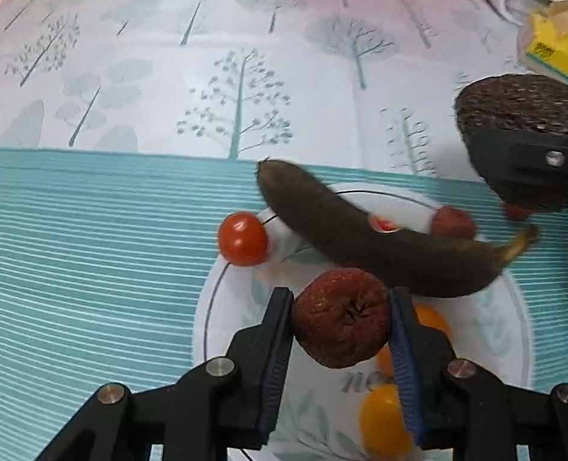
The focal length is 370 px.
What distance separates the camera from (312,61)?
29.5cm

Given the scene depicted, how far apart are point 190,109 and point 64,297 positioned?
15.7 cm

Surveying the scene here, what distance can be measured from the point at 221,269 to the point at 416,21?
0.359 m

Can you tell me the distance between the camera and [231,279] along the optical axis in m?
0.197

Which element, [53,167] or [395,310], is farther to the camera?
[53,167]

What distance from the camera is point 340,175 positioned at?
0.775 feet

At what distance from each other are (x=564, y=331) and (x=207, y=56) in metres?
0.353

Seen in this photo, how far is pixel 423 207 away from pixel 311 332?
16.0 centimetres

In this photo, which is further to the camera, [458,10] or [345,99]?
[458,10]

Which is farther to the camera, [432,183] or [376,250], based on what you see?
[432,183]

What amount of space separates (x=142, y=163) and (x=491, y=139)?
20.5 centimetres

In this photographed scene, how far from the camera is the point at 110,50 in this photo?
0.943ft

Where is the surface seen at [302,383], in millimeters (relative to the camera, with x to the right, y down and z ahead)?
(8, 77, 173)

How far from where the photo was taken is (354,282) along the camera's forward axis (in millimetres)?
104

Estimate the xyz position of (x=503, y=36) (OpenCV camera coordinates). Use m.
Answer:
(0.289, -0.262, 0.378)

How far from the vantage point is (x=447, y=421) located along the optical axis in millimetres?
62

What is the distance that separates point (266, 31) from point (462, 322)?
300 mm

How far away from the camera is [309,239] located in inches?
7.40

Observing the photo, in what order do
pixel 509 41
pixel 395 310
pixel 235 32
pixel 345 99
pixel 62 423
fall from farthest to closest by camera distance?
pixel 509 41
pixel 235 32
pixel 345 99
pixel 62 423
pixel 395 310

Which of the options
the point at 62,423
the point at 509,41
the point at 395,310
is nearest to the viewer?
the point at 395,310

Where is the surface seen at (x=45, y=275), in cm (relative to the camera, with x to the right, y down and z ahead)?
(-14.5, 2.9, 18.6)

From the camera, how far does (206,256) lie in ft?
0.664

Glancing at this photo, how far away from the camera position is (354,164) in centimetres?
24.2
